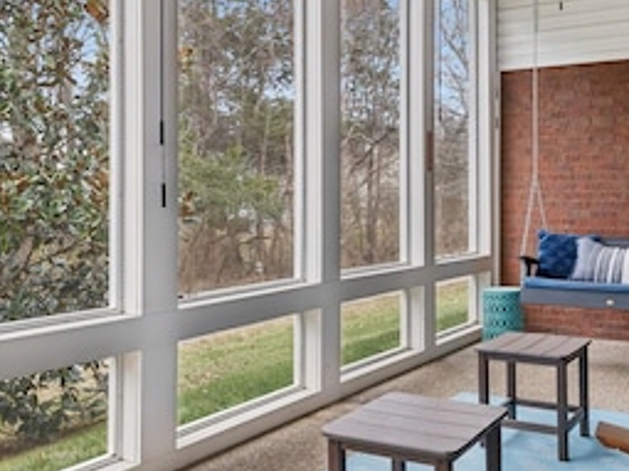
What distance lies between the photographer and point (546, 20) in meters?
6.25

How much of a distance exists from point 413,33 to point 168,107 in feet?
8.55

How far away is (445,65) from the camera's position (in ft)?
19.7

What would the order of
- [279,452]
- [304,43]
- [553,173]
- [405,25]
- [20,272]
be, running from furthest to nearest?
[553,173]
[405,25]
[304,43]
[279,452]
[20,272]

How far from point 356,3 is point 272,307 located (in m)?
2.15

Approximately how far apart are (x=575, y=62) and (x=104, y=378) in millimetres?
4792

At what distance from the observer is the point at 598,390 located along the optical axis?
446 cm

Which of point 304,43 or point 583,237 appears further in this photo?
point 583,237

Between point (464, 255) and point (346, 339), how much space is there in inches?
70.3

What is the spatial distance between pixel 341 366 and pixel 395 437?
231cm

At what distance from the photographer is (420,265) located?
17.8 ft

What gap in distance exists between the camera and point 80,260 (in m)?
3.19

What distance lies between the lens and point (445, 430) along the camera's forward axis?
2.33 metres

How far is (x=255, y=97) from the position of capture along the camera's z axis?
159 inches

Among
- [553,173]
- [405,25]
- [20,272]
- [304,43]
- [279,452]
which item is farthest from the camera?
[553,173]

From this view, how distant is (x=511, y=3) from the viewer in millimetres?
6411

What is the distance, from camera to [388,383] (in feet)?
16.1

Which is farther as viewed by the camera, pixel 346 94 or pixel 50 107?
pixel 346 94

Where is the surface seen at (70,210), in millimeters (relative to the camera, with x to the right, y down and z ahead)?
(-977, -109, 3152)

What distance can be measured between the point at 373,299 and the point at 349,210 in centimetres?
68

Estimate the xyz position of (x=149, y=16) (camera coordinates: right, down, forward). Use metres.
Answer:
(-0.70, -0.96, 3.26)

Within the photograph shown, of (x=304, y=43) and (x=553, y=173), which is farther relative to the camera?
(x=553, y=173)

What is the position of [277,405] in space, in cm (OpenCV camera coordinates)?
(-18, 92, 407)
